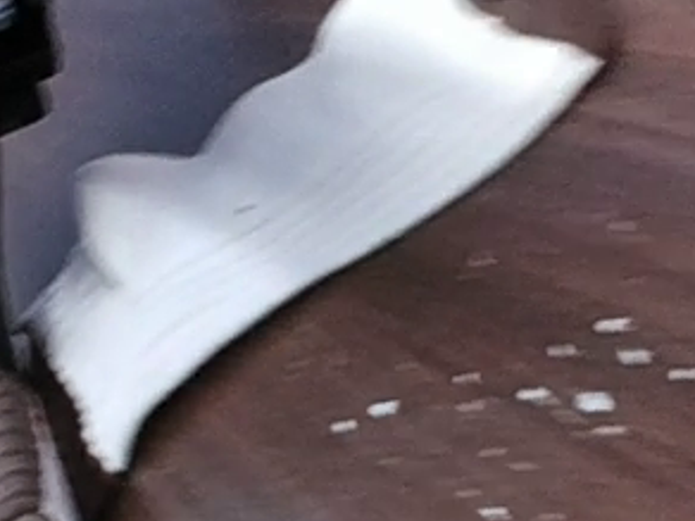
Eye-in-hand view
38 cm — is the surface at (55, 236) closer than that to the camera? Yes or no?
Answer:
Yes
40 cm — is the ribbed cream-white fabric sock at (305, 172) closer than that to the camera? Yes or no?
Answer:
Yes
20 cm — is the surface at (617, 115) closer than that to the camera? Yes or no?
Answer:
Yes
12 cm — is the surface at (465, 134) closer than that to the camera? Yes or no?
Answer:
No
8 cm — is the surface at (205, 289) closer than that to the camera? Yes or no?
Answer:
No
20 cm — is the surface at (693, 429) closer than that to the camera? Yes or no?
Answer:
Yes
